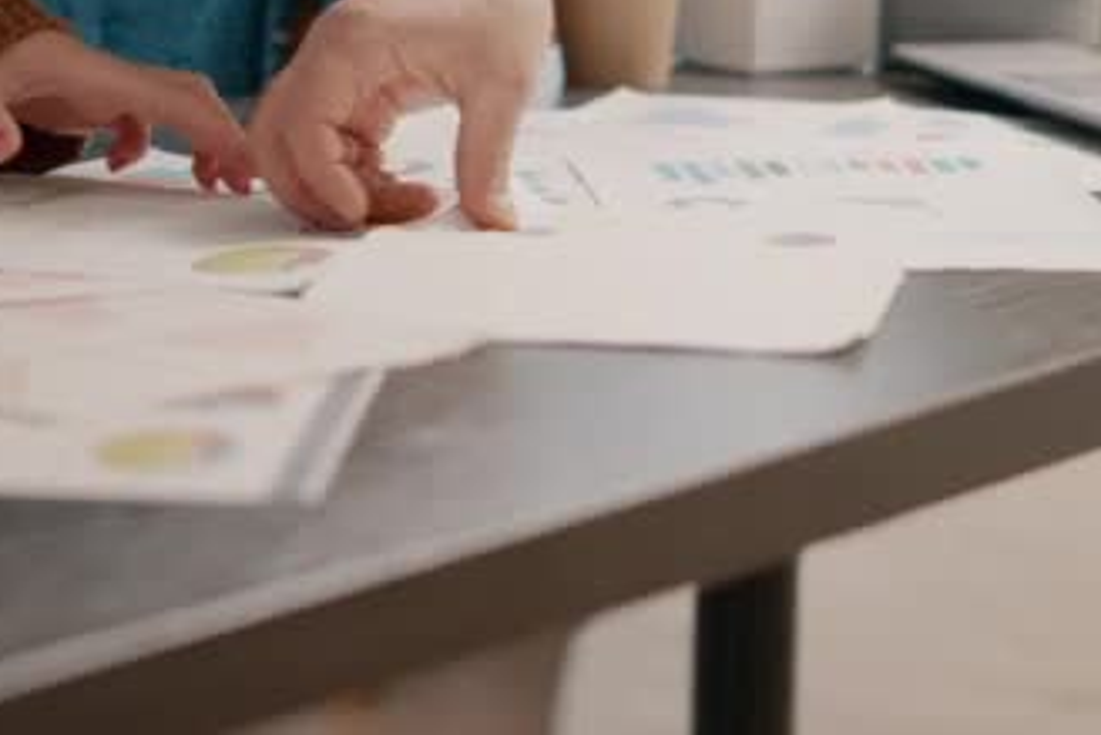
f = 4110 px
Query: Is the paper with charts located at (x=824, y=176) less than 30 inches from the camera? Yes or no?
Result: No
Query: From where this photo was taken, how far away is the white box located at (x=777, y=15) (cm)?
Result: 196.4 centimetres
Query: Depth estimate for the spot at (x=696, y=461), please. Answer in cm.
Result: 128.3 centimetres
